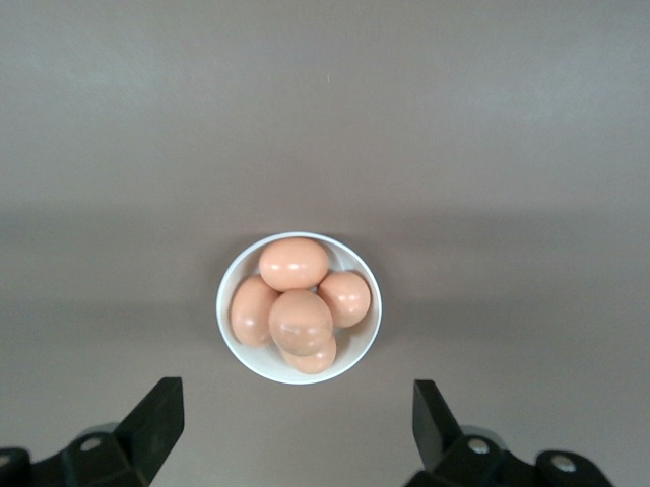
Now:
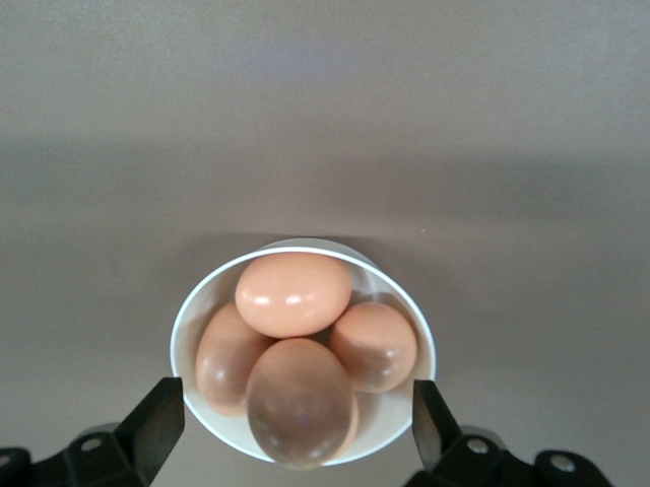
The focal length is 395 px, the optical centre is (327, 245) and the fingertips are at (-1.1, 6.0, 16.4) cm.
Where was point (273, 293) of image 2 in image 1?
[281, 263]
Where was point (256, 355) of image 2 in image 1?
[271, 303]
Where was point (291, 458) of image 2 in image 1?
[298, 366]
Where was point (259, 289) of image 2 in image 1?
[272, 260]
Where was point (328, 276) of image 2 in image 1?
[315, 252]
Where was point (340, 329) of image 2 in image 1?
[323, 286]
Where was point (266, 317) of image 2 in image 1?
[277, 277]
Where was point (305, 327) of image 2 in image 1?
[301, 284]
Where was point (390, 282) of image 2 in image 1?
[355, 256]
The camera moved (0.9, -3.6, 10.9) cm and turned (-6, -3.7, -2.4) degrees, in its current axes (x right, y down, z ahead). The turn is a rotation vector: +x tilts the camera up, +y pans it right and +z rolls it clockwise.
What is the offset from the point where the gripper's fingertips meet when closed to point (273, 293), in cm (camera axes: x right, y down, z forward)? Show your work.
In image 1: (281, 263)
Lens distortion: small
With the camera's turn undone = (281, 263) rotated by (6, 3.7, 2.4) degrees = (307, 220)
Shift in y = 220 - 293 = -73 px
Pixels from centre = 220 - 245 = -25 px
Depth = (focal length * move down - pixels from centre * move ahead) / shift = (395 * (-3.6) - (-25) * 10.9) / (-73) = (-1422 - (-272.5)) / (-73) = -1149.5 / (-73) = 15.7 cm
Right of the camera = (x - centre x) * depth / focal length = (273 - 327) * 15.7 / 395 = -2.1 cm
Down from the camera = (y - centre y) * depth / focal length = (293 - 245) * 15.7 / 395 = 1.9 cm
From the fingertips = (right, down, depth) - fingertips = (-2.1, 1.9, 15.7) - (-1.1, 6.0, 16.4) = (-1.0, -4.1, -0.7) cm
If I closed now, would that point be between the fingertips? no
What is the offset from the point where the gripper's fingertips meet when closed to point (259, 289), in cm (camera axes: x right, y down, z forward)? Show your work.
In image 1: (272, 260)
Lens distortion: small
With the camera's turn undone = (272, 260) rotated by (6, 3.7, 2.4) degrees = (298, 217)
Shift in y = 217 - 289 = -72 px
Pixels from centre = 217 - 245 = -28 px
Depth = (focal length * move down - pixels from centre * move ahead) / shift = (395 * (-3.6) - (-28) * 10.9) / (-72) = (-1422 - (-305.2)) / (-72) = -1116.8 / (-72) = 15.5 cm
Right of the camera = (x - centre x) * depth / focal length = (259 - 327) * 15.5 / 395 = -2.7 cm
Down from the camera = (y - centre y) * depth / focal length = (289 - 245) * 15.5 / 395 = 1.7 cm
From the fingertips = (right, down, depth) - fingertips = (-2.7, 1.7, 15.5) - (-1.1, 6.0, 16.4) = (-1.6, -4.3, -0.9) cm
If I closed now, would that point be between the fingertips? no
